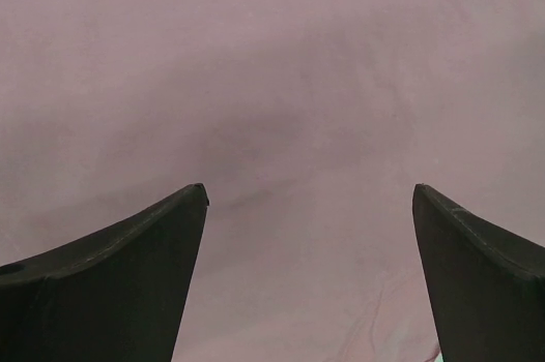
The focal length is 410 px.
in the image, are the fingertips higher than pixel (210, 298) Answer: Yes
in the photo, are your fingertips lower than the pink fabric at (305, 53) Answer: Yes
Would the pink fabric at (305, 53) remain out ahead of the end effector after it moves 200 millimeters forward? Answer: No
